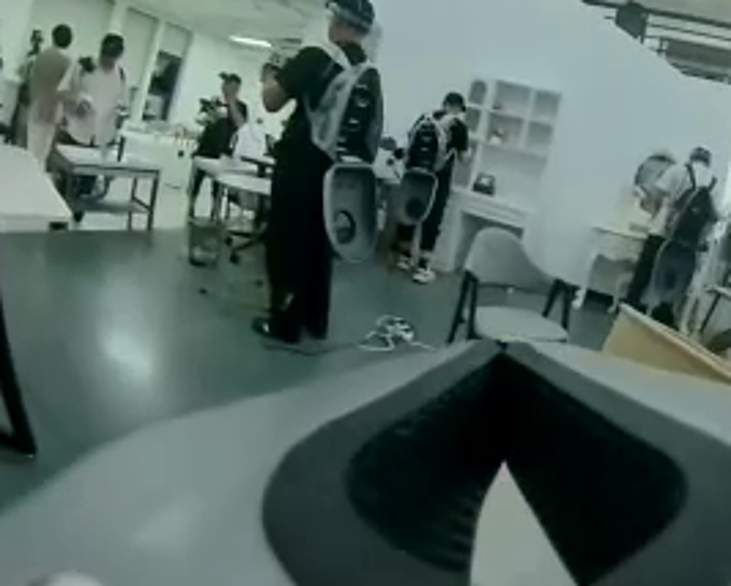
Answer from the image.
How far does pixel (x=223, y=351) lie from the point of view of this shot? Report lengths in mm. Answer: roughly 1992 mm
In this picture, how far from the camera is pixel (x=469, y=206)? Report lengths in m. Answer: roughly 3.673 m
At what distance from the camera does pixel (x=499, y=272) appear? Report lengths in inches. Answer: roughly 72.4 in
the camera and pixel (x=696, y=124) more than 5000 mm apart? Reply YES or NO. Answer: NO
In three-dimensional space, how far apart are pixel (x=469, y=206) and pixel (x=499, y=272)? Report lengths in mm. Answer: roughly 1986 mm
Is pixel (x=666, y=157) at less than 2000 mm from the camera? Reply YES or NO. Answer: NO
